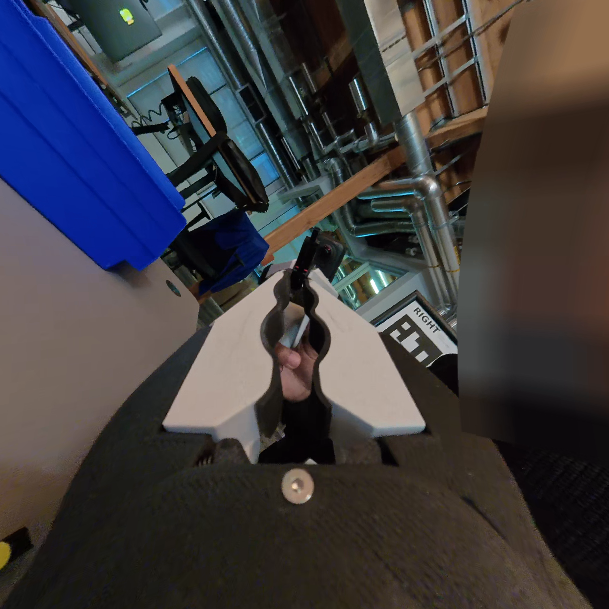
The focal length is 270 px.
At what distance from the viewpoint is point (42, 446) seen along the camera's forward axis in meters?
0.125

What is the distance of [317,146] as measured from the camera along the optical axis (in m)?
4.267

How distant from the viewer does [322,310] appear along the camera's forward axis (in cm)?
10.6

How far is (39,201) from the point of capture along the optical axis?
0.780ft

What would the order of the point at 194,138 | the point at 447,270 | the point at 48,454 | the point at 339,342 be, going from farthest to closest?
1. the point at 447,270
2. the point at 194,138
3. the point at 48,454
4. the point at 339,342

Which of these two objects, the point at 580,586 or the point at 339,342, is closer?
the point at 339,342

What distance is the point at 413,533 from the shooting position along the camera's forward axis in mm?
45

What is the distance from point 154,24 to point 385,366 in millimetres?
6286

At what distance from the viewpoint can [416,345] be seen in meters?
0.787

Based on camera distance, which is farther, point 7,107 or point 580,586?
point 7,107

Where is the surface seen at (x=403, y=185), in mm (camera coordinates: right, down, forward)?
(957, -1157, 2591)

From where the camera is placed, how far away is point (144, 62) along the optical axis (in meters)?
4.954

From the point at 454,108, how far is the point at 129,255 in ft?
11.503

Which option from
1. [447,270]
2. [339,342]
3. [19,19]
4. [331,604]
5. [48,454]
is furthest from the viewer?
[447,270]

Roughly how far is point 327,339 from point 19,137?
30.7 cm

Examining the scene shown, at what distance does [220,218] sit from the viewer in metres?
2.473

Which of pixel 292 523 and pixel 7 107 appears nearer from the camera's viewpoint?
pixel 292 523

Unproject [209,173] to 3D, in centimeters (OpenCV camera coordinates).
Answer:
(-81.2, -112.3, 227.2)

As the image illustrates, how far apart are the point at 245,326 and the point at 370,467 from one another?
0.197 ft

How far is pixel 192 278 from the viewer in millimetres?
3528

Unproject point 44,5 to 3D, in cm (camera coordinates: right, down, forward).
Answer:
(-239.1, -275.7, 243.0)

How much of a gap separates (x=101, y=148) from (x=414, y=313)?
2.608 feet

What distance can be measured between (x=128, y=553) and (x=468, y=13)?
11.210 ft
